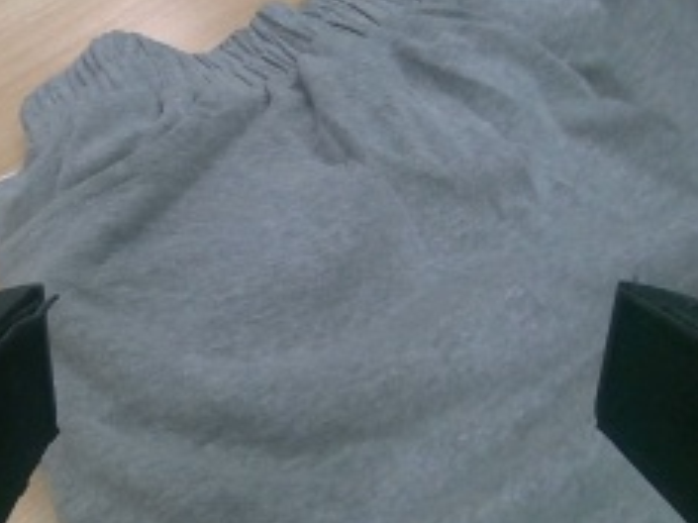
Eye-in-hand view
[request] Can you tell me which is farther away, the spot at (x=135, y=203) or the spot at (x=334, y=52)? Use a full sentence.
[reply] In terms of distance to the camera, between the spot at (x=135, y=203) and the spot at (x=334, y=52) the larger belongs to the spot at (x=334, y=52).
[request] Find the depth of the spot at (x=447, y=468). Report lengths in cm. Use a full sentence.
[reply] The spot at (x=447, y=468) lies at roughly 19.4 cm from the camera.
[request] In this image, is the spot at (x=598, y=96) over 20 cm away from the camera? Reply YES or NO.
[reply] YES
[request] How far is the spot at (x=447, y=468) from the spot at (x=592, y=182) (cm)? Use a full sentence.
[reply] The distance separating the spot at (x=447, y=468) and the spot at (x=592, y=182) is roughly 14.9 cm.
